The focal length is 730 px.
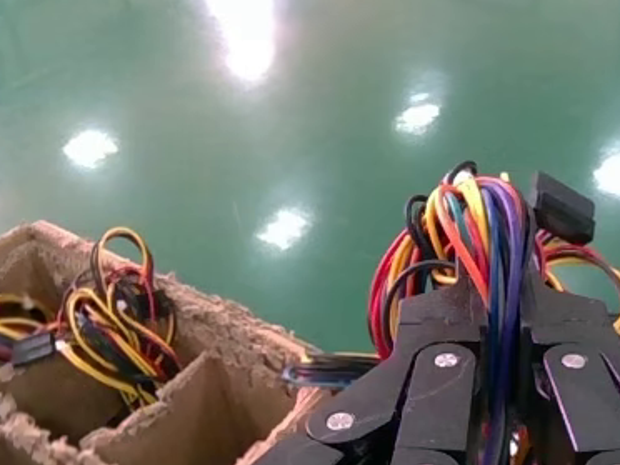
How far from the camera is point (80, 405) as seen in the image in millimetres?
472

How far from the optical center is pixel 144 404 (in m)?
0.433

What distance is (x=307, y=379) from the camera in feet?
1.116

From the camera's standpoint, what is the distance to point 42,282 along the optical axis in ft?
1.729

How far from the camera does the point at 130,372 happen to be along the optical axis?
1.400 ft

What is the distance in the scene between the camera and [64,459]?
390mm

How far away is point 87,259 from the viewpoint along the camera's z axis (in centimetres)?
49.2

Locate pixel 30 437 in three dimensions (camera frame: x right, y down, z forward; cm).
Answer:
(-14.2, 10.7, 40.5)

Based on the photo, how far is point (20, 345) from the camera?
0.450 m

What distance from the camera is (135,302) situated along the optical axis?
0.440m
